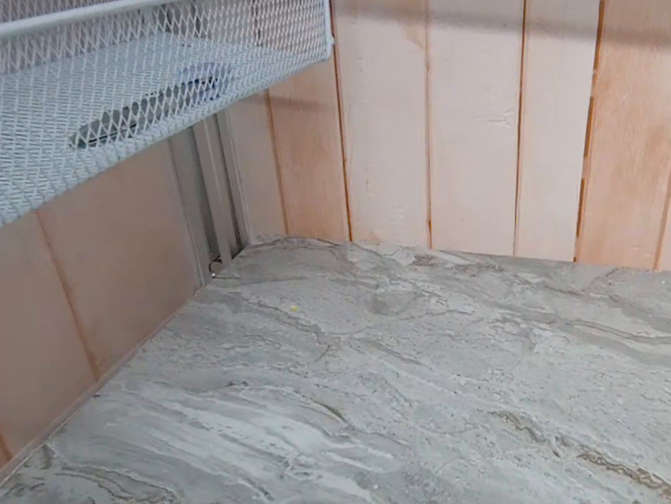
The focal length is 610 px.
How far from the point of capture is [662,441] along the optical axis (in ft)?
0.893

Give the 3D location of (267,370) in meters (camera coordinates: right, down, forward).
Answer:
(-0.036, 0.064, 0.371)

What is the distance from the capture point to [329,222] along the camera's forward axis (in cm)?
53.5

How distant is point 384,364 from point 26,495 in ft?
0.562

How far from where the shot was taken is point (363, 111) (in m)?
0.491

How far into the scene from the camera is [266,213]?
0.554m

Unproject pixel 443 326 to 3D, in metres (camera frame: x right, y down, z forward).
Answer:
(0.068, 0.044, 0.387)

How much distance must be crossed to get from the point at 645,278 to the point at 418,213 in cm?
18.6

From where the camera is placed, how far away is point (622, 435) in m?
0.280

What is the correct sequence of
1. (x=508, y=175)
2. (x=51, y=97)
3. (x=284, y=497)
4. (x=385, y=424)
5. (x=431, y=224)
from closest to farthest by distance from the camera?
1. (x=51, y=97)
2. (x=284, y=497)
3. (x=385, y=424)
4. (x=508, y=175)
5. (x=431, y=224)

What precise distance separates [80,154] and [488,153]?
290 mm

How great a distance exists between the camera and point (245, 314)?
428 mm

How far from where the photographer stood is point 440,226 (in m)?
0.499

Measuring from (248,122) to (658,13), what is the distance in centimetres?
31.2

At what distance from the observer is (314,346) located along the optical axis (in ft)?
1.264

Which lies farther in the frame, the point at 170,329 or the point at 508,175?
the point at 508,175

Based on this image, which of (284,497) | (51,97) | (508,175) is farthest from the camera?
(508,175)

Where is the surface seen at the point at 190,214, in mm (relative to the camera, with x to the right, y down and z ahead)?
(-95, -22, 494)

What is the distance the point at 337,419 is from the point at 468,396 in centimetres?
6.9

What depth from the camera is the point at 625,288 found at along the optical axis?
40.2cm

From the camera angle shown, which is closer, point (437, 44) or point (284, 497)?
point (284, 497)

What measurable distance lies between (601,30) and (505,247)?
6.49 inches

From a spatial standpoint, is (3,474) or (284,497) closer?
(284,497)
